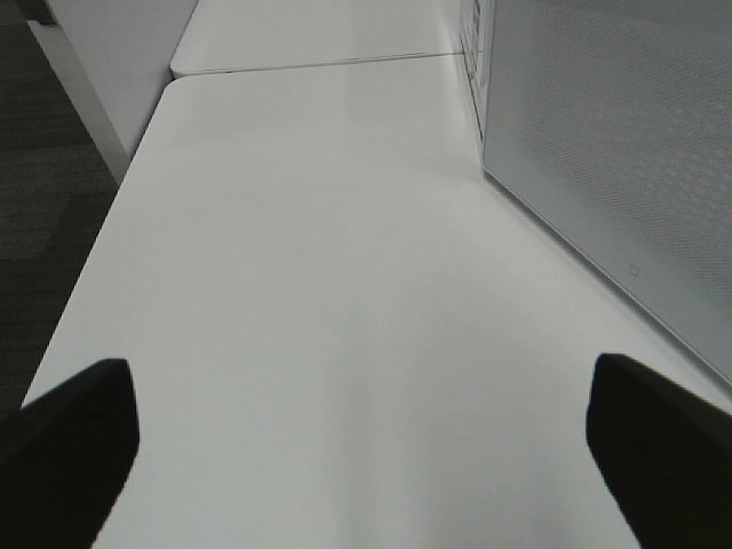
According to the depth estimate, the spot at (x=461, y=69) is 661 millimeters from the camera.
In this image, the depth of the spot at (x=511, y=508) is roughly 333 millimeters.
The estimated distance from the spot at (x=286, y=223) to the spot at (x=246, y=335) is 123 millimeters.
